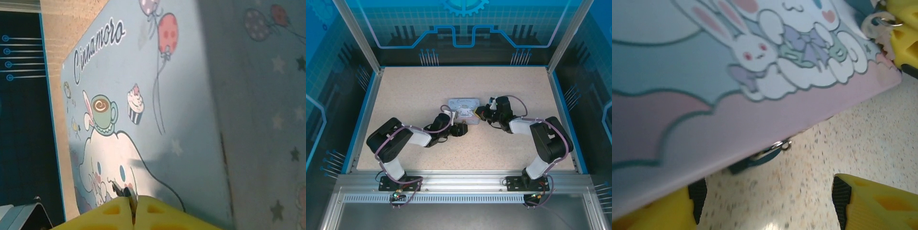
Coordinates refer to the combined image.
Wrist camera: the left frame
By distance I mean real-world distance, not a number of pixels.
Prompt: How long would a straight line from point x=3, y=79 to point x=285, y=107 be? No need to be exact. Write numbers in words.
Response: Twenty-nine inches

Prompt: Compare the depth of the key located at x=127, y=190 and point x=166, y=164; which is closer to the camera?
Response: Point x=166, y=164

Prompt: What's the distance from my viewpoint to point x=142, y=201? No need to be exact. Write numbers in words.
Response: Three inches

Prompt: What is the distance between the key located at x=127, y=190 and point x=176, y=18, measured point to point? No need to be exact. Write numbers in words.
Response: Three inches

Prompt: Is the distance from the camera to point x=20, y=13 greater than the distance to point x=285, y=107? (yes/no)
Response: Yes

